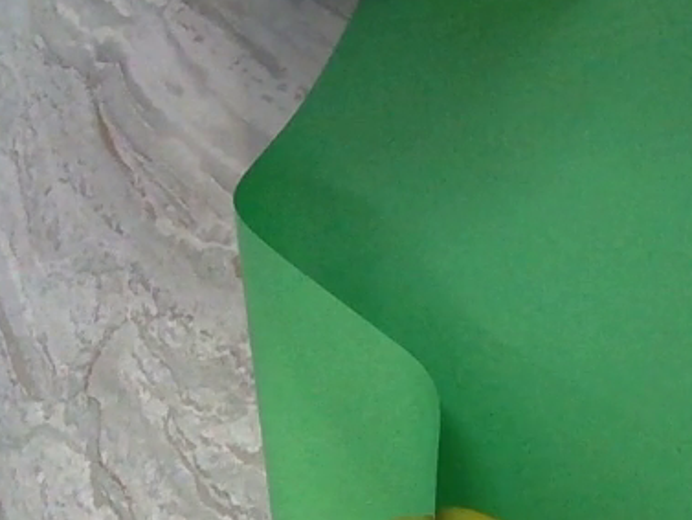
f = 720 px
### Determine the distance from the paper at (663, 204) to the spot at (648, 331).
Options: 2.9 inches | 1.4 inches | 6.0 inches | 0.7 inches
0.7 inches

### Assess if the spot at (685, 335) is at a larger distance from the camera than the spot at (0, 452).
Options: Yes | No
No

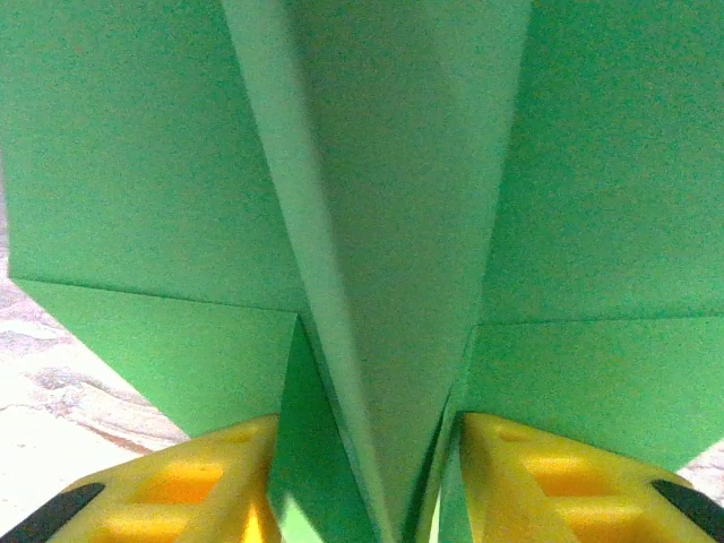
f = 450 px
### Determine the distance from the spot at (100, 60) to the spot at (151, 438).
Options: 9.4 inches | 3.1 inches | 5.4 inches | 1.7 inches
3.1 inches

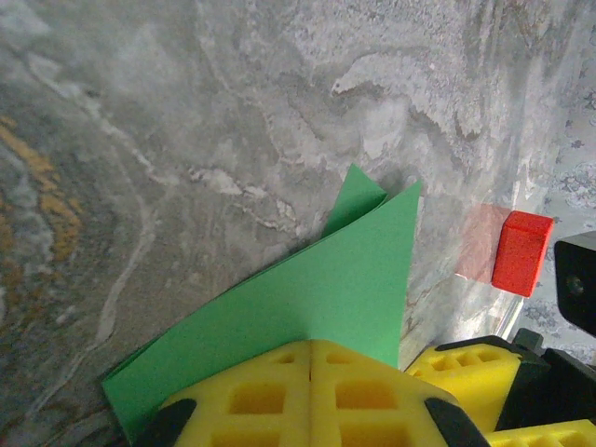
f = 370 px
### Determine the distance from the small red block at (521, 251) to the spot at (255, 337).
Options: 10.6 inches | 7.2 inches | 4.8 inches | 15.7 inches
10.6 inches

